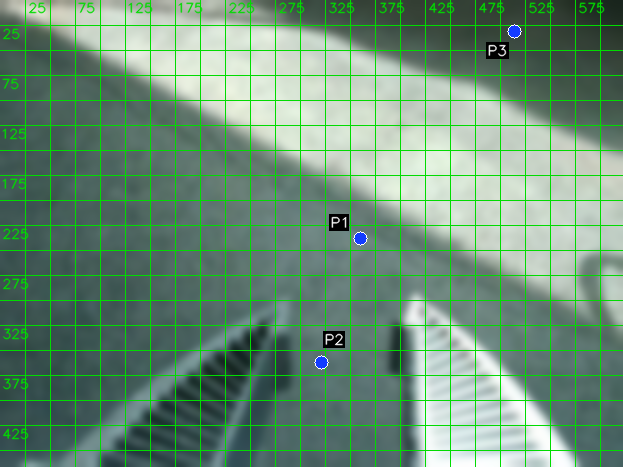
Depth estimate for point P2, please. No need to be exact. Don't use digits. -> twenty centimetres
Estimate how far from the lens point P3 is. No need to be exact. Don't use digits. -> thirty-one centimetres
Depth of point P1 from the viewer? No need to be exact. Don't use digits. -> twenty-three centimetres
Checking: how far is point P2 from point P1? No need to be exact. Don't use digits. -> six centimetres
